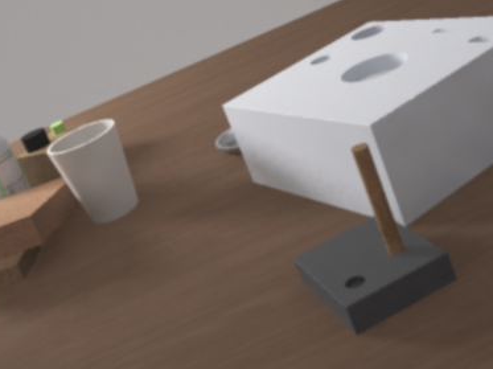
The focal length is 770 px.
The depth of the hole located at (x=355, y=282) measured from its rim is 0.4 centimeters.
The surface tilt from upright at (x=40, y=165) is 0°.
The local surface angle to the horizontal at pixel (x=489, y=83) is 90°.
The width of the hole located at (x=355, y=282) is 1.2 centimeters.
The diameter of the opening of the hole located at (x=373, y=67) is 5.2 centimeters.
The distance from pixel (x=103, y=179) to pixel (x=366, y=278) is 33.0 centimeters.
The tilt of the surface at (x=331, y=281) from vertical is 89°.
